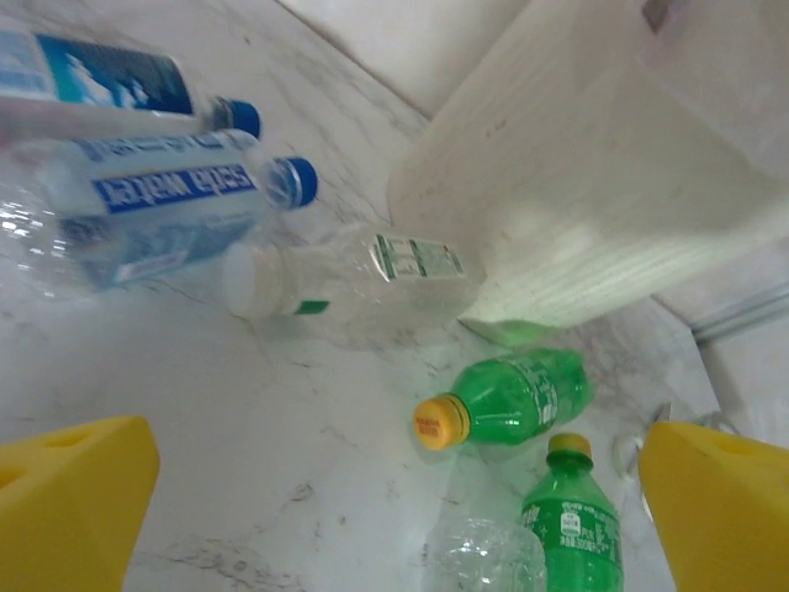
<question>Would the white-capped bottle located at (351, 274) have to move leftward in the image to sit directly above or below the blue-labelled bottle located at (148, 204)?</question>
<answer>yes</answer>
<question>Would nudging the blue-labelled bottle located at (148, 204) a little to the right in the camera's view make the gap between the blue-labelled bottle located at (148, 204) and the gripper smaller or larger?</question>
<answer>smaller</answer>
